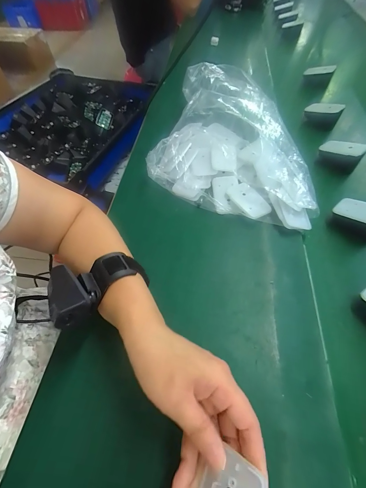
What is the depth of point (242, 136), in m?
0.353
